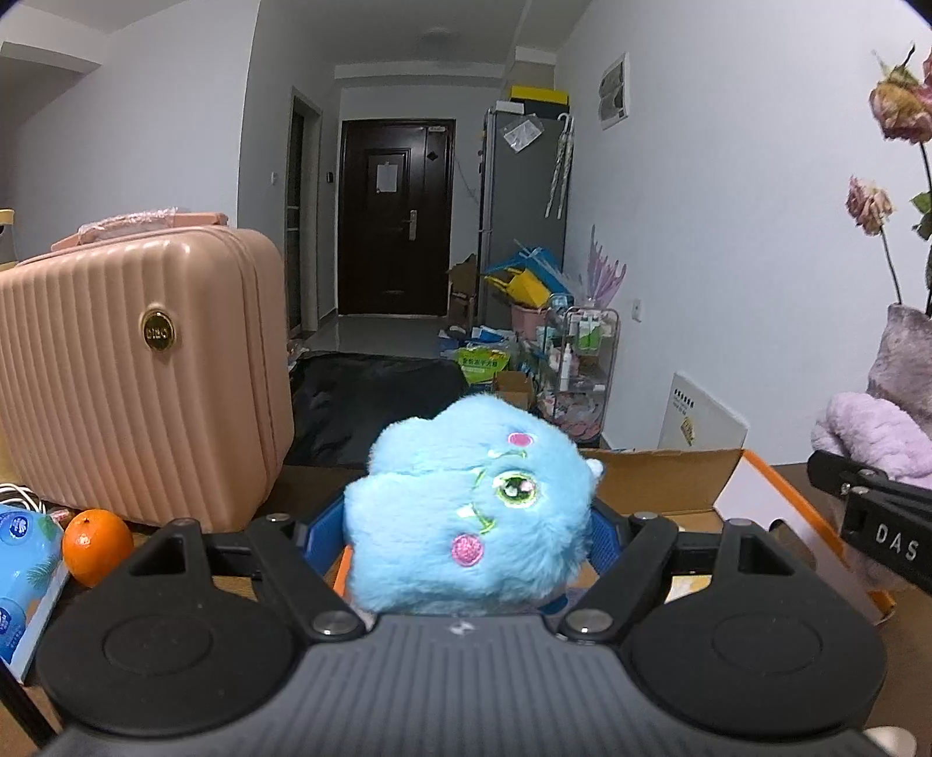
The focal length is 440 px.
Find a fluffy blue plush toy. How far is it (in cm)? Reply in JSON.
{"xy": [467, 516], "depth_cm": 11.5}
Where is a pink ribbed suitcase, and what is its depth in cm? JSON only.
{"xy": [147, 398], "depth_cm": 24.0}
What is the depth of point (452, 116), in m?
3.875
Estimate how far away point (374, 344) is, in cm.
366.3
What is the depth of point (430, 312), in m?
4.694
